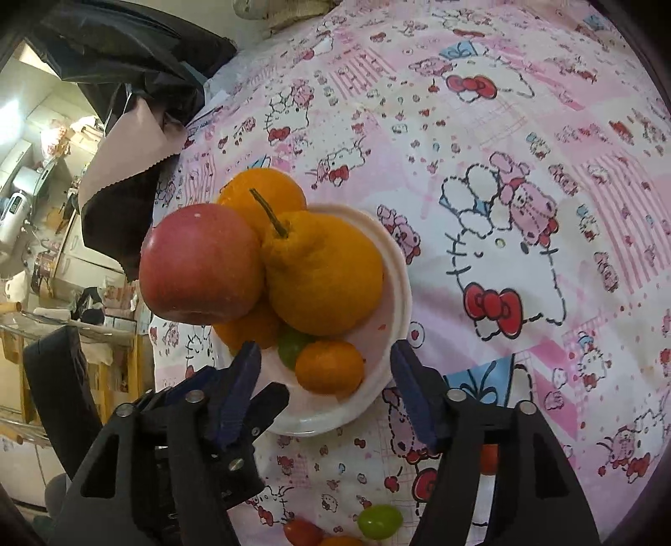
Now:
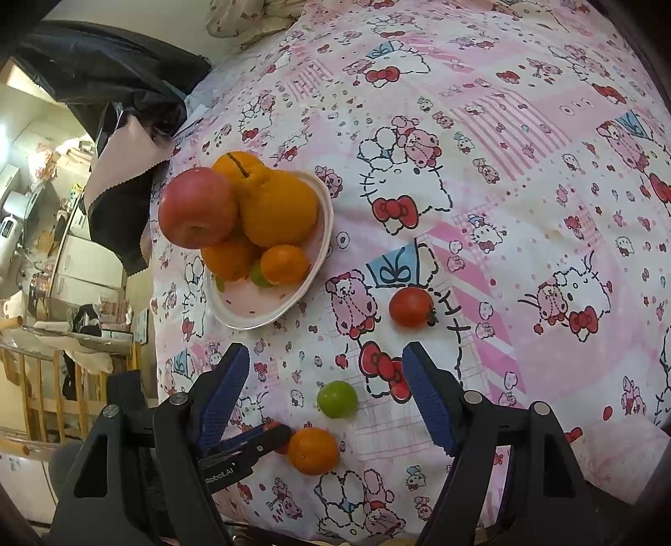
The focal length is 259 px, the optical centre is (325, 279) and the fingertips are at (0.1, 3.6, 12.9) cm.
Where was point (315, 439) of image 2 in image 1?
out of view
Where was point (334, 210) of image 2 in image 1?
[405, 285]
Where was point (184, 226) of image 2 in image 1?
[177, 311]
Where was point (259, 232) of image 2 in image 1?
[297, 318]
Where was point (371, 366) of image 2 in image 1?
[426, 492]
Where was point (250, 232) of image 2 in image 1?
[282, 311]
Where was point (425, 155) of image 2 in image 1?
[537, 226]
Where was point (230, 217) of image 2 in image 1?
[250, 296]
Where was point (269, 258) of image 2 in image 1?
[307, 360]
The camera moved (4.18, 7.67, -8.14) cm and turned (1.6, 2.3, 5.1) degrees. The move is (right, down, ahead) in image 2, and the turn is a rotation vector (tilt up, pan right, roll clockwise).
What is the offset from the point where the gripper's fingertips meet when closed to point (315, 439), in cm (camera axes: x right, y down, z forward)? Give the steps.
Match in image 1: out of view, so can't triangulate
Estimated depth ≈ 18.5 cm
Right of the camera ≈ -0.8 cm
Down from the camera ≈ 13.3 cm
Offset = (right, down, depth) - fingertips = (-0.8, 13.3, 18.5) - (0.1, 3.6, 12.9) = (-0.9, 9.7, 5.6) cm
Is that point where the fingertips would close? no
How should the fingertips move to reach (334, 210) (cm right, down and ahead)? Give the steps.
Match in image 1: (405, 285)
Lens distortion: small
Corrected for the turn = (405, 285) rotated by (-1.6, -2.3, -5.1) degrees = (394, 286)
Shift in y = 286 - 210 = 76 px
Pixels from centre = 286 - 279 = 7 px
Depth = (focal length × move down - pixels from centre × move ahead) / shift = (259 × 7.67 - 7 × (-8.14)) / 76 = (1986.53 - (-56.98)) / 76 = 2043.51 / 76 = 26.9 cm
Right of the camera ≈ 1.1 cm
Down from the camera ≈ -7.3 cm
Offset = (right, down, depth) - fingertips = (1.1, -7.3, 26.9) - (0.1, 3.6, 12.9) = (1.0, -10.9, 14.0) cm
Is that point where the fingertips would close? no
